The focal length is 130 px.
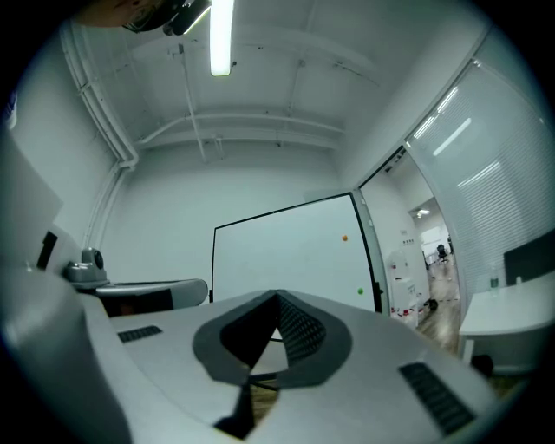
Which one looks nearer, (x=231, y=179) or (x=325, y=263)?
(x=325, y=263)

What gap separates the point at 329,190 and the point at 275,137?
1259 millimetres

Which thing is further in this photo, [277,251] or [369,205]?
[369,205]

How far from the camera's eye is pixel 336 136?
213.2 cm

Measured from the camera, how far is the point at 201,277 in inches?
49.64

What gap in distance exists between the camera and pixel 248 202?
1.692 metres

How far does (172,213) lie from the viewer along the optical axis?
1412mm

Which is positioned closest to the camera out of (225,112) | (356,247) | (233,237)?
(356,247)

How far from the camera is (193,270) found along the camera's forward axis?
1.266m

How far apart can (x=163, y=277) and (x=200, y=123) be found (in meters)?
2.315

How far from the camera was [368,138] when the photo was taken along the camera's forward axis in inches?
57.54

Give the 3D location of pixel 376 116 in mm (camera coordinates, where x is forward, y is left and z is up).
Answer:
(1210, -1310, 1434)

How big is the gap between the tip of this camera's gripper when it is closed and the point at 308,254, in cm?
69.1

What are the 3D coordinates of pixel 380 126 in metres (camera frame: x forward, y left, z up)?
(1.213, -1.321, 1.272)

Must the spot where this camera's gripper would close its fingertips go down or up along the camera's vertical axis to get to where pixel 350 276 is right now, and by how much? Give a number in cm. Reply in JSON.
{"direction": "down", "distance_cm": 23.5}

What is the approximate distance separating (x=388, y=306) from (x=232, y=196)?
9.516 feet

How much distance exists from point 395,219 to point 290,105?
9.289ft

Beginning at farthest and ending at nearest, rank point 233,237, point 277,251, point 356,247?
point 233,237 > point 277,251 > point 356,247

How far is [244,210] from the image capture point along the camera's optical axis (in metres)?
1.641

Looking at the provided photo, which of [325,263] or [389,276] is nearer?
[325,263]

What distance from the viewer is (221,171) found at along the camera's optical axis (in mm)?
1784

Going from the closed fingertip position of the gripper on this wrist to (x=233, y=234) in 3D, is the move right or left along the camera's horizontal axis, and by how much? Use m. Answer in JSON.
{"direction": "left", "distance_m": 0.359}

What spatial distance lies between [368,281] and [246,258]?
783 mm

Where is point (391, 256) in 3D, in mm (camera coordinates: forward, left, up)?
(1722, -1843, -539)

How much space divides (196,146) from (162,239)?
1.670 m

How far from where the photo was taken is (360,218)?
0.709m

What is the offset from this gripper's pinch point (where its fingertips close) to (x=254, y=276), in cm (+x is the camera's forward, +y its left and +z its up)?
(73.6, 15.9, -30.5)
